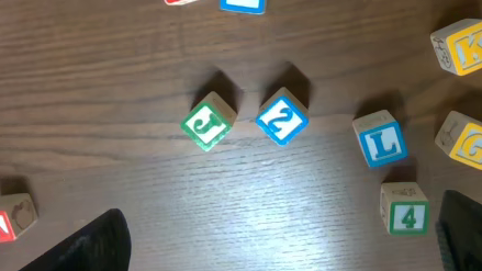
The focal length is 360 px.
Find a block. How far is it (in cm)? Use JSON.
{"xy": [464, 45], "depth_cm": 24.3}
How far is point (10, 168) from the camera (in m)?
0.32
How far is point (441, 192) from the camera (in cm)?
30.6
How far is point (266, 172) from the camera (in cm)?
30.9
